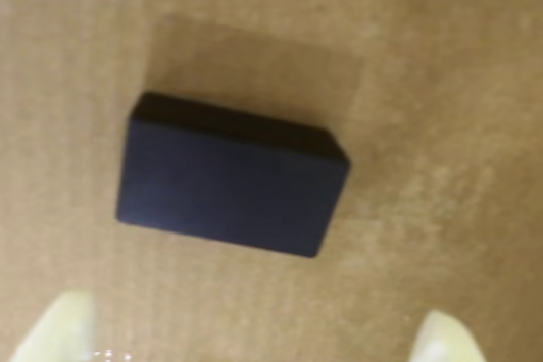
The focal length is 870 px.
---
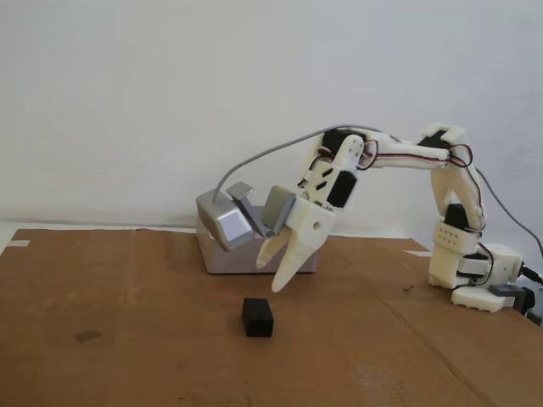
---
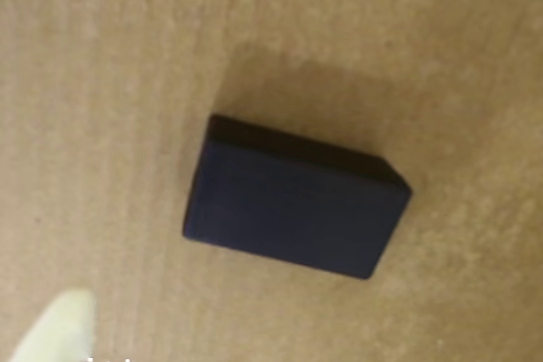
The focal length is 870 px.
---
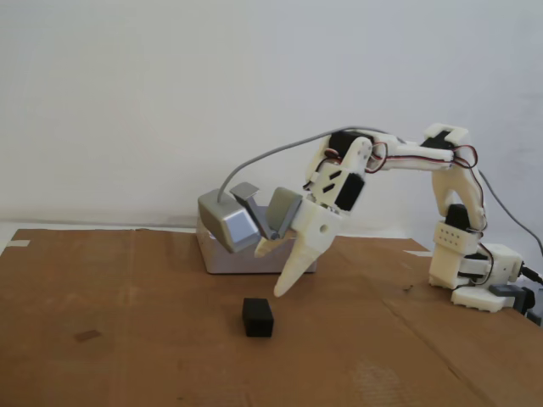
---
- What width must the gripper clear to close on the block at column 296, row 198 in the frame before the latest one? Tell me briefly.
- Probably around 0.8in.
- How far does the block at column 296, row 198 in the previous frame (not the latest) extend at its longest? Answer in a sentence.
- My estimate is 1.3in.
